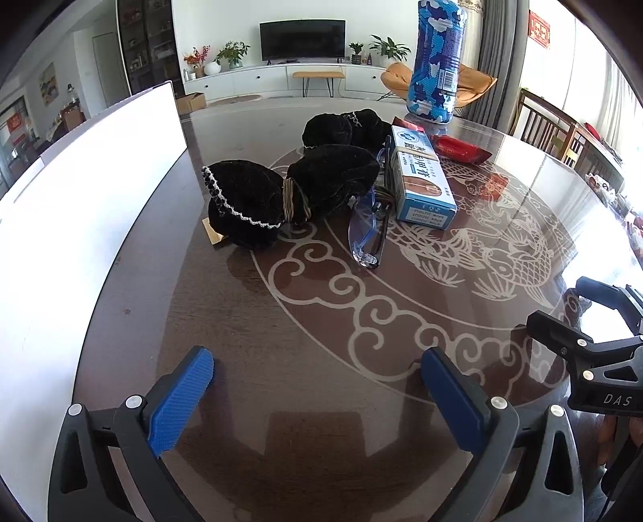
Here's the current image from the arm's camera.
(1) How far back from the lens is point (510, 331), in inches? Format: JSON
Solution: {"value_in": 4.6}
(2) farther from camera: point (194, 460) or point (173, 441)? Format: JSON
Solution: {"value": "point (194, 460)"}
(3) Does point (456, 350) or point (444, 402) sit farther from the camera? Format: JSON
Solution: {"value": "point (456, 350)"}
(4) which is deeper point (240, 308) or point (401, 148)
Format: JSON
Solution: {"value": "point (401, 148)"}
